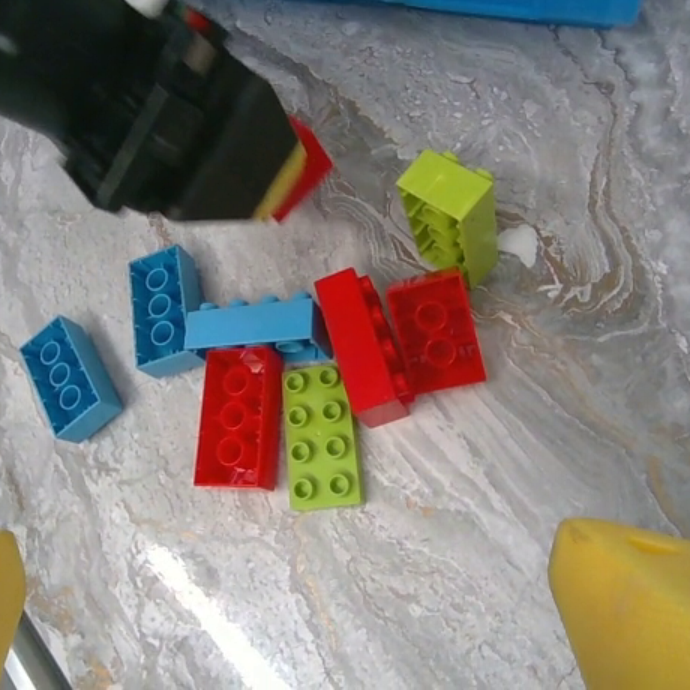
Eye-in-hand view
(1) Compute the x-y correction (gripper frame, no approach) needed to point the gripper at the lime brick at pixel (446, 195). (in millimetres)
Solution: Right: 62 mm, up: 24 mm
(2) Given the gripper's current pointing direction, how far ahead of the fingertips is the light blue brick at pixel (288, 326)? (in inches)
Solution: Approx. 6.6 in
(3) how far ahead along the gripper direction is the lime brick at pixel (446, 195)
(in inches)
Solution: Approx. 5.9 in
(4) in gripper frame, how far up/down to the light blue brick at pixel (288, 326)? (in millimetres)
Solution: Down: 37 mm
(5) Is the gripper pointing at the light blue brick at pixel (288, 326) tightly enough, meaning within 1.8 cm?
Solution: No
